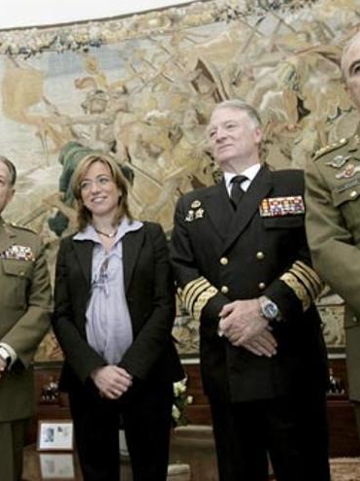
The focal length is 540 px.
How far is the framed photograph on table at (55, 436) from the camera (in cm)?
264.3
